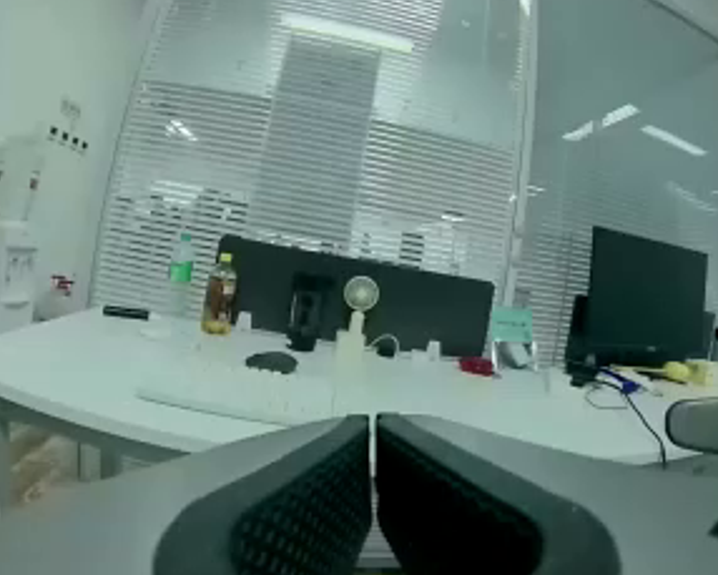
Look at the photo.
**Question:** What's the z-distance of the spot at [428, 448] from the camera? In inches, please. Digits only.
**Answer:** 3.5

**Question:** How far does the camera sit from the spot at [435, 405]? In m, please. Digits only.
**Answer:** 0.734

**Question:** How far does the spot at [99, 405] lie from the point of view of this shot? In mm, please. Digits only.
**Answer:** 455

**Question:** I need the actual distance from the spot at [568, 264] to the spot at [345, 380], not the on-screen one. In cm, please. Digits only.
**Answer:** 85.6

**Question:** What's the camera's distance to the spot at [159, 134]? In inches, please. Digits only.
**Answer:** 38.8

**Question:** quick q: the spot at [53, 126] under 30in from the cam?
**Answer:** nope

